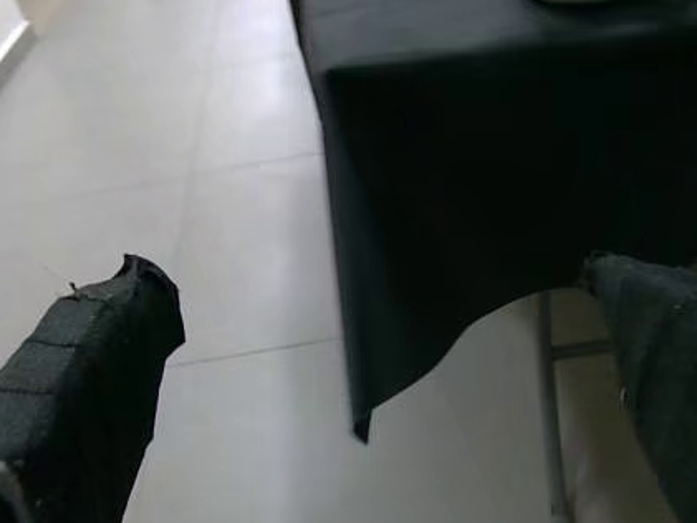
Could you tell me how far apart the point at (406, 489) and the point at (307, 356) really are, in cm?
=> 25.2 cm
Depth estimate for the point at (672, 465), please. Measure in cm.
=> 8.5 cm
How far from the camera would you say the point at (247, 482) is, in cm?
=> 91.8 cm
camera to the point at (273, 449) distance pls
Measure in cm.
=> 94.4 cm
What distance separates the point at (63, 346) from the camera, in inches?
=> 3.0 in
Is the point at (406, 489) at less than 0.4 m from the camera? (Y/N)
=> N
